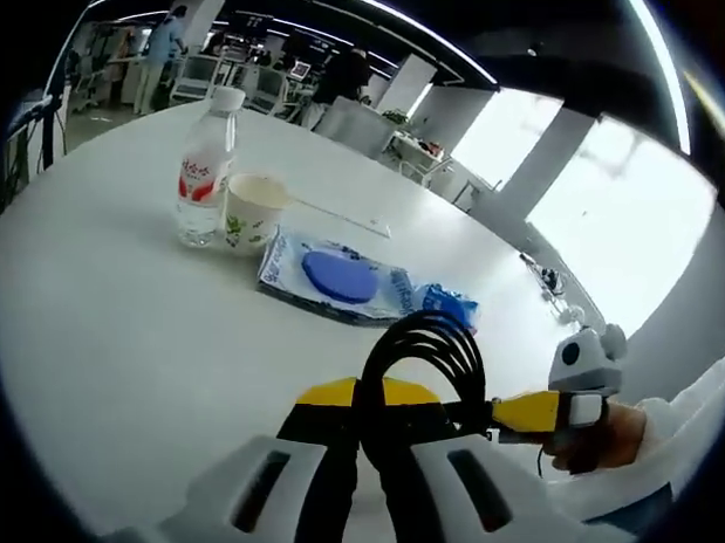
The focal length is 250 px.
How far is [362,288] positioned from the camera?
32.4 centimetres

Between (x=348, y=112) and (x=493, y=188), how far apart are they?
2.335m

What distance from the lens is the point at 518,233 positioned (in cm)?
235.8

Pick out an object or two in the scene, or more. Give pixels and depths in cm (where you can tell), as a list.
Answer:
- white counter (115,331)
- blue packet (445,306)
- paper cup (253,212): 22.3 cm
- blue disc (333,276): 31.1 cm
- water bottle (206,167)

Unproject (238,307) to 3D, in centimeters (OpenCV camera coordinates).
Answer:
(-12.5, 3.6, 22.6)

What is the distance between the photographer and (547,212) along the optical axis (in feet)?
6.763

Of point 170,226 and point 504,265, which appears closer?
point 170,226

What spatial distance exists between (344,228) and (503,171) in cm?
332.3

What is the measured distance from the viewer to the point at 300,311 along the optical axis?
10.35 inches

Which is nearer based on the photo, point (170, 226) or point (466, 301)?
point (170, 226)

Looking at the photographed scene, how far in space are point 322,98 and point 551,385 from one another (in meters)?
2.841

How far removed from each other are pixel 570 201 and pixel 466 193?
54.00 inches

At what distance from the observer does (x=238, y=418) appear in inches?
5.98

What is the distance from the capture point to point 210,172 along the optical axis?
0.187 metres

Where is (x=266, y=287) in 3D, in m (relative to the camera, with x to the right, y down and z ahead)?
(-0.105, 0.017, 0.255)

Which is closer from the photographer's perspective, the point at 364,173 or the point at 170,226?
the point at 170,226

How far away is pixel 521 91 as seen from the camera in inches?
99.22

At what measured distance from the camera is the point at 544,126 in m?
2.169
